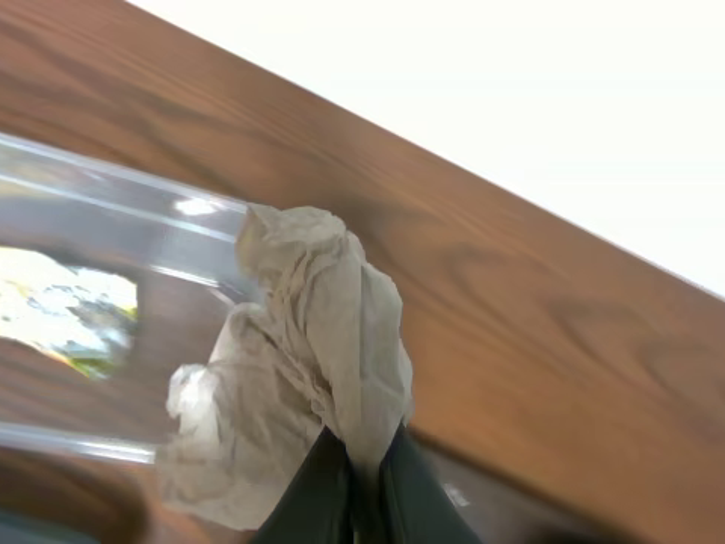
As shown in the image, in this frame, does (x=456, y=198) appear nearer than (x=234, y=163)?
No

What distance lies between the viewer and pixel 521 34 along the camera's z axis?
32.9cm

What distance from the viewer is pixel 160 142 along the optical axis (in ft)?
1.199

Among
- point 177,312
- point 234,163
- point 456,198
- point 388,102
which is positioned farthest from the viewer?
point 456,198

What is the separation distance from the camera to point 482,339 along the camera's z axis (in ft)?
1.286

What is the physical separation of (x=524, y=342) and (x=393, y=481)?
36.0 cm

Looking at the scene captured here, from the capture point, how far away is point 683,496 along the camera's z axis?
0.397 meters

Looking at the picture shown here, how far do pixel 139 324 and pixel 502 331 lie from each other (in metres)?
0.272

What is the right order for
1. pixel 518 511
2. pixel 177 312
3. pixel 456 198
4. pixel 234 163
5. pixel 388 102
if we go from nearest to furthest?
pixel 177 312
pixel 518 511
pixel 234 163
pixel 388 102
pixel 456 198

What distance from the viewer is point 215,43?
407mm

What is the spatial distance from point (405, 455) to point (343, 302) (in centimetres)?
2.7

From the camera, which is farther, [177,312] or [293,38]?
[293,38]

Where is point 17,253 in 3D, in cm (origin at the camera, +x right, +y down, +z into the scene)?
(-21.7, -1.2, 30.4)

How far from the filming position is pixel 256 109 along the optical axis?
405 millimetres

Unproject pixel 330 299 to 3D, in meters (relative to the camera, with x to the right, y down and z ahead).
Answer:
(-0.006, 0.005, 0.086)

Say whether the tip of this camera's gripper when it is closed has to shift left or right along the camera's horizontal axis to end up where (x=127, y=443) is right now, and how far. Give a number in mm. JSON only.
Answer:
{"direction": "left", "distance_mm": 136}

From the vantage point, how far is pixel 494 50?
345 mm

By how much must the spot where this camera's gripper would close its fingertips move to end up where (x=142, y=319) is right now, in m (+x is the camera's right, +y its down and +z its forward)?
(-0.140, -0.003, 0.219)

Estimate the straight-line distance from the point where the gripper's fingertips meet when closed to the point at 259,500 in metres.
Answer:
0.027

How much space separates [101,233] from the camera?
0.326 metres

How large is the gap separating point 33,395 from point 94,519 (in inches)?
3.08

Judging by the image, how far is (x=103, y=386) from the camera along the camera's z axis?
292 mm

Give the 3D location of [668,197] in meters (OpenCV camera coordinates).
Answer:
(0.255, -0.062, 0.408)

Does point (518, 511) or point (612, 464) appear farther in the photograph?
point (612, 464)

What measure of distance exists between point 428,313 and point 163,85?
275mm

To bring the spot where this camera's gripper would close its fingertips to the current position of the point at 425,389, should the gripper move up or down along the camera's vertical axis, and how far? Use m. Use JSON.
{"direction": "down", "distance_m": 0.052}

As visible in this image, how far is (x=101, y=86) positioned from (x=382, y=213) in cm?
23.6
